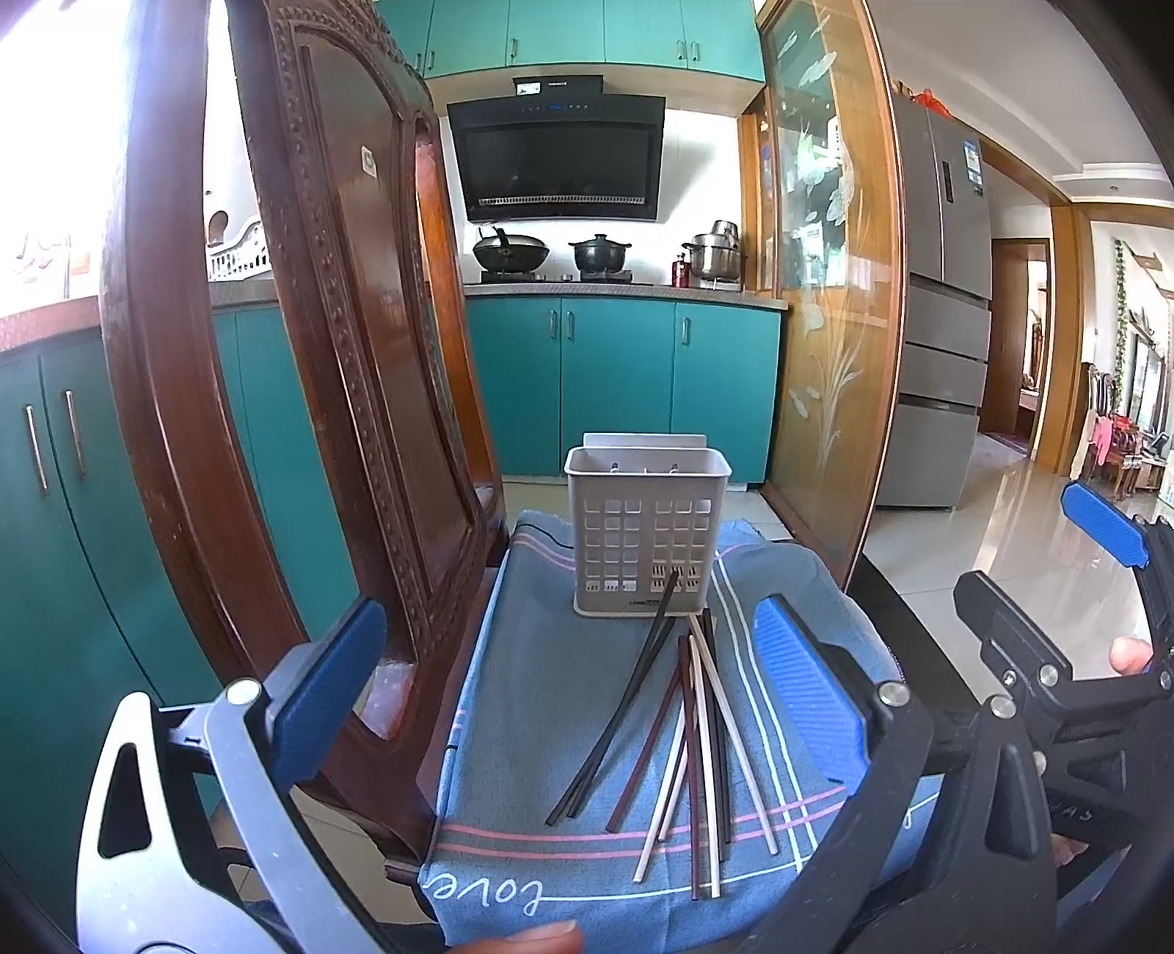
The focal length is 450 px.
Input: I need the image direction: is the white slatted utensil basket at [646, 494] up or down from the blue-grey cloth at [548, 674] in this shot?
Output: Up
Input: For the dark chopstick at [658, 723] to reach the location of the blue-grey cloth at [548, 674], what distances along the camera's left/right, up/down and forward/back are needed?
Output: Left 0.083 m, then up 0.020 m, then forward 0.054 m
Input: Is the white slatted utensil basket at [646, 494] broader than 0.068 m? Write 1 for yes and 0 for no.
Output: 1
